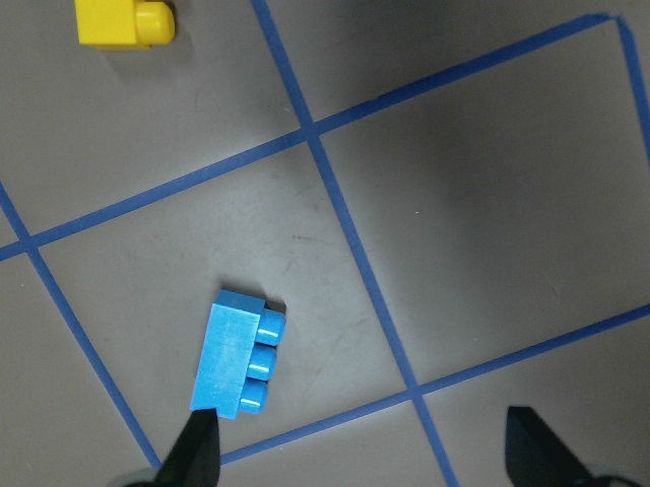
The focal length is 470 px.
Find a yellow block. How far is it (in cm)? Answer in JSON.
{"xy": [109, 24], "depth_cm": 30.0}
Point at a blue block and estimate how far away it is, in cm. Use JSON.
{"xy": [245, 332], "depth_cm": 35.3}
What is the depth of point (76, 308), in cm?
36.9
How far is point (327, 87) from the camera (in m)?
0.324
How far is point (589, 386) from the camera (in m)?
0.381
